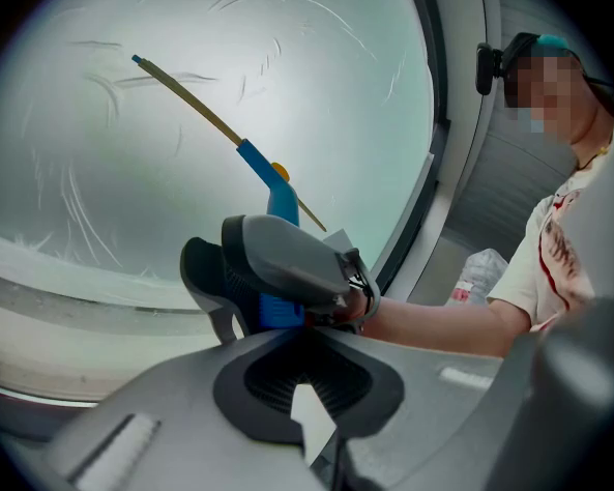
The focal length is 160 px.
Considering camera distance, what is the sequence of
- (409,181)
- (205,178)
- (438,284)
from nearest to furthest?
(205,178)
(409,181)
(438,284)

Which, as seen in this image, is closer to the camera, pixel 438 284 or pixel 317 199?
pixel 317 199

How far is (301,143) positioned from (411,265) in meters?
1.849

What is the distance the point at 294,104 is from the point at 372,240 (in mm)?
777

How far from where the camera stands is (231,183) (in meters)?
0.374

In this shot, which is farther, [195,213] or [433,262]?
[433,262]

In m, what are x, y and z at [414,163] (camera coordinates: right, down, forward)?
(0.668, -0.510, 0.798)

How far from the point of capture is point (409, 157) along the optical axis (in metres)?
0.721

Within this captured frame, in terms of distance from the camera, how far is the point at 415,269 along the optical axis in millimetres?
1608

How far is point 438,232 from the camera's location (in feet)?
5.168

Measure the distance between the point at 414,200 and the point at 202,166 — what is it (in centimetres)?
118.3

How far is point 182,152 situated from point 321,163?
0.367 meters

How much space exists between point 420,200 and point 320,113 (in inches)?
38.07

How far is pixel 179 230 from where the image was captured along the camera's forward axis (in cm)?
34.2

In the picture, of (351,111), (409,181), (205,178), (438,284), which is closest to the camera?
(205,178)

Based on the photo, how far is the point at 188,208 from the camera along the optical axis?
336 mm

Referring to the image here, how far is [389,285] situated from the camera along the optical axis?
5.589 ft

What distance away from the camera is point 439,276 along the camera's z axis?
146.1cm

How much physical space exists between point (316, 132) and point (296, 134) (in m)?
0.062

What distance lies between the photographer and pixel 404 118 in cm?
50.2

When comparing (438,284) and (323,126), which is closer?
(323,126)

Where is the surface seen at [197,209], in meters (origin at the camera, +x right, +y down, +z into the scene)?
(-0.286, -0.096, 0.350)

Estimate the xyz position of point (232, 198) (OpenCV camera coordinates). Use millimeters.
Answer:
(-205, -132, 395)
